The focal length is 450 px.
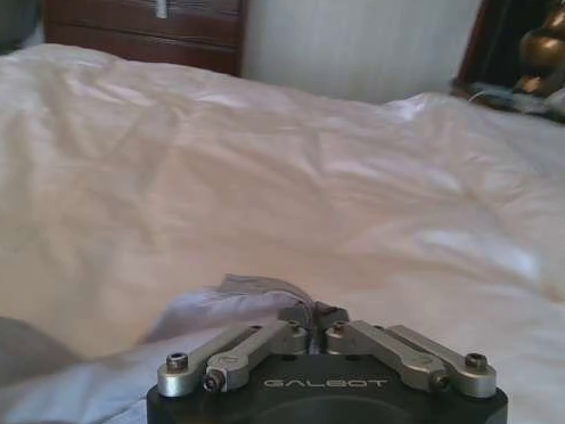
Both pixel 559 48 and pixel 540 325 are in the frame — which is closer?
pixel 540 325

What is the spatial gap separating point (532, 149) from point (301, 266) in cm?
71.7

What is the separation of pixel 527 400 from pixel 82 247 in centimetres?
46.3

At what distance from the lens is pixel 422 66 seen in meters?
3.262

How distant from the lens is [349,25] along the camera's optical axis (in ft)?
10.201

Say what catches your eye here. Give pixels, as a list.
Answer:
- shirt (44, 393)

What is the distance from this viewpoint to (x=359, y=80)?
3.288 m

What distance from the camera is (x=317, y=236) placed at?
59.2 cm

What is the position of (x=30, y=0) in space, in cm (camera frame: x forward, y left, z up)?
(271.9, 153.7, 129.0)

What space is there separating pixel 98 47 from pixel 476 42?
2501mm

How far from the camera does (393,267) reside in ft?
1.778

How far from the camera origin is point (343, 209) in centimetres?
68.0

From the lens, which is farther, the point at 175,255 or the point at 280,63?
the point at 280,63

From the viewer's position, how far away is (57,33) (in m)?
2.589

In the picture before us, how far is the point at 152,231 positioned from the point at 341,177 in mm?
388

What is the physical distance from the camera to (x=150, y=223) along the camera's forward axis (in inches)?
21.80

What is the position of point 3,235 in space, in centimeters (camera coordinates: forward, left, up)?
(47.9, 29.8, -2.5)

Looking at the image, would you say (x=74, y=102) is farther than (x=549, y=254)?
Yes
